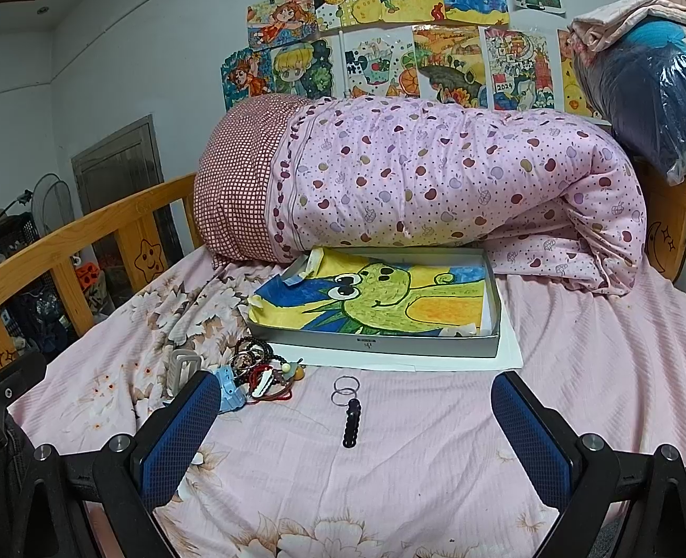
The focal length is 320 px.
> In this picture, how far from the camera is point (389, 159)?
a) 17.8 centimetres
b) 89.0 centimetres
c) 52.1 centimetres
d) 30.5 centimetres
c
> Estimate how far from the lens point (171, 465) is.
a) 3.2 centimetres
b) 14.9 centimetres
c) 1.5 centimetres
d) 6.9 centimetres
d
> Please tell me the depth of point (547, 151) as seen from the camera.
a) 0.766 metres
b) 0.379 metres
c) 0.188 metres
b
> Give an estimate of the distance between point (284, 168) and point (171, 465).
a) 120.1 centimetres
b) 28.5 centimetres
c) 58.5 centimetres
c
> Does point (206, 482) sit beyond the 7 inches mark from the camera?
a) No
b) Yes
b
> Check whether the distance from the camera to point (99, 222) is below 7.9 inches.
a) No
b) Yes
a
